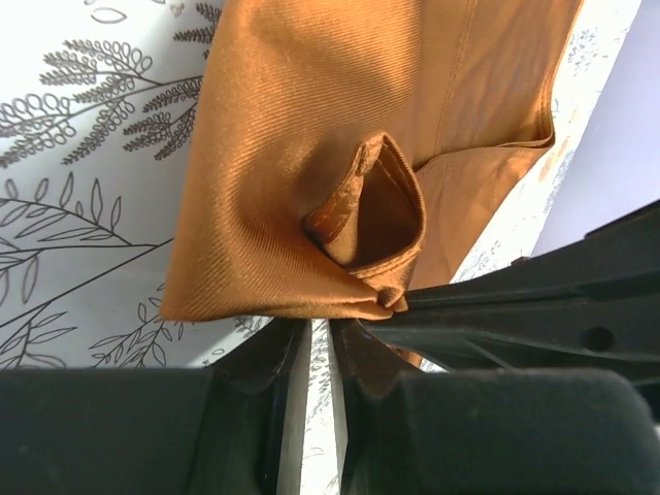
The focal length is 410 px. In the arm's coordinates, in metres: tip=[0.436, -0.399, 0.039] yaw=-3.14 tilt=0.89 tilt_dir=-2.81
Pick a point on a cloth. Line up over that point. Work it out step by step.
Cloth: at (331, 98)
Spot straight below the gripper: (295, 286)
Error right in the picture ≈ 0.004 m
Error up in the picture ≈ 0.072 m
Picture right, in the arm's axes = (cos(yaw), sin(yaw)) = (cos(-3.14), sin(-3.14)) = (-1.000, -0.002)
Picture up, in the arm's axes = (-sin(yaw), cos(yaw)) = (0.002, -1.000)
Move = error right × picture right + error up × picture up = 0.004 × (-1.000, -0.002) + 0.072 × (0.002, -1.000) = (-0.004, -0.072) m
Goal = tip + move = (0.436, -0.399) + (-0.004, -0.072) = (0.432, -0.471) m
Length of the move = √((-0.004)² + (-0.072)²) = 0.072 m
Lined up already (within 0.02 m)? 0.072 ≥ 0.02, so no
